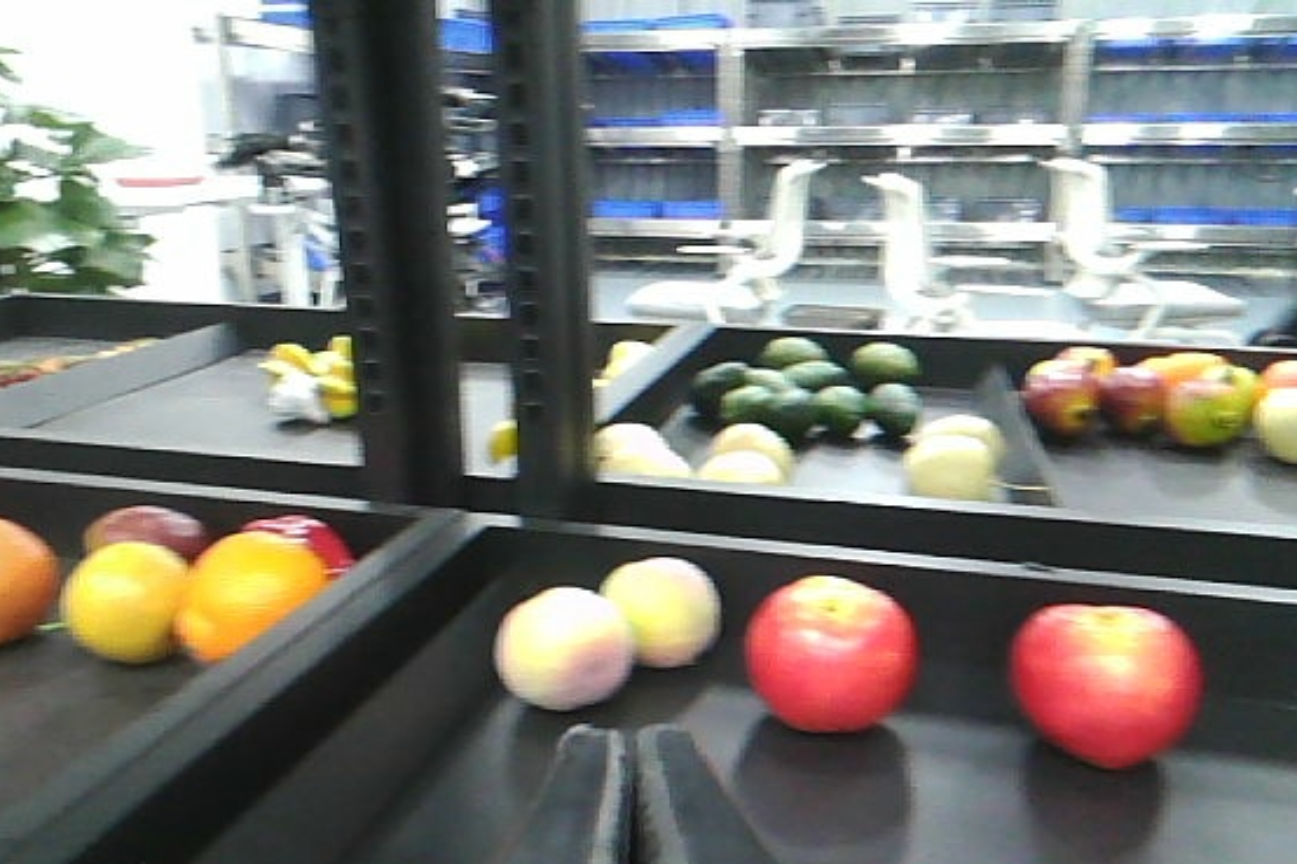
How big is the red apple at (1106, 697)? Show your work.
Physical size ~ 9.0 cm
Edge pixels: (1106, 607), (1106, 766)
Size in the image = 766 - 607 = 159 px
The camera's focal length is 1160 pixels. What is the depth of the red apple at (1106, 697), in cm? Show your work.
Distance = focal length * physical size / size in the image = 1160 * 9.0 / 159 = 65.7 cm
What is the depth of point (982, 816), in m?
0.63
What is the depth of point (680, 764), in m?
0.11
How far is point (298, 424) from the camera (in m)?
1.40
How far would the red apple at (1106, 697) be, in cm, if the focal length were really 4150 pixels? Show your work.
Distance = focal length * physical size / size in the image = 4150 * 9.0 / 159 = 234.9 cm
